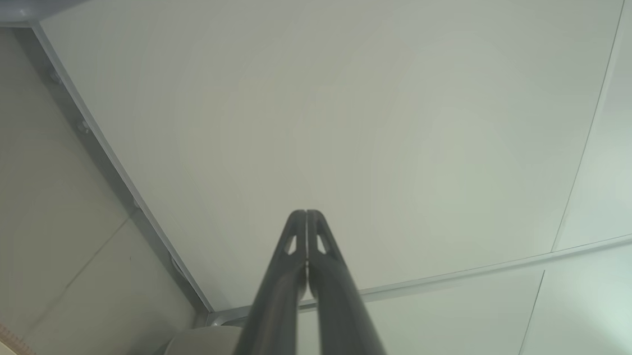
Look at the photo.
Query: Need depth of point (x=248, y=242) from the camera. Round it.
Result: Around 80 cm
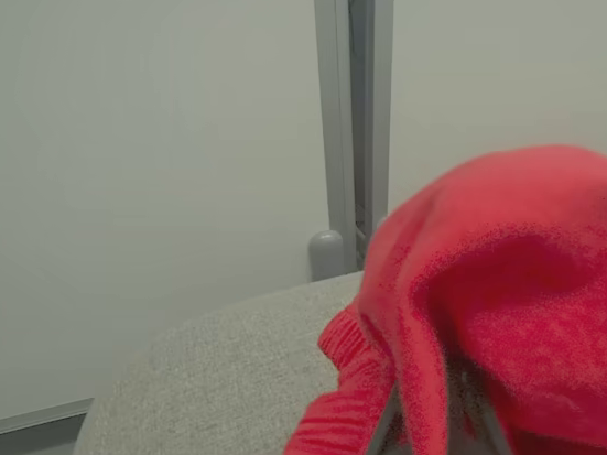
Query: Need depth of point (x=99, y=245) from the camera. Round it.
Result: Around 57 cm
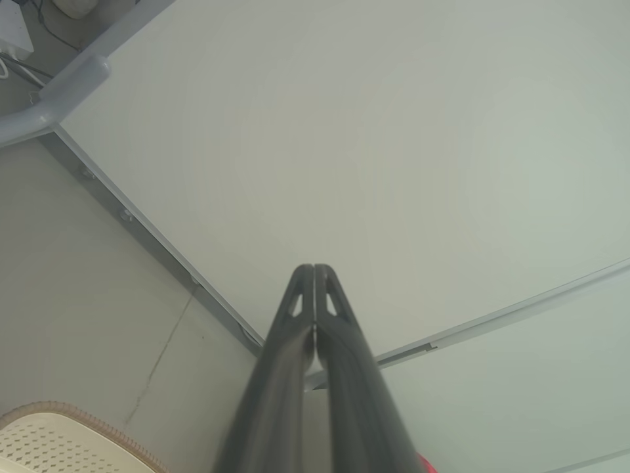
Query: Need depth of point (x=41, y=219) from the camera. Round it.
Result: Around 59 cm
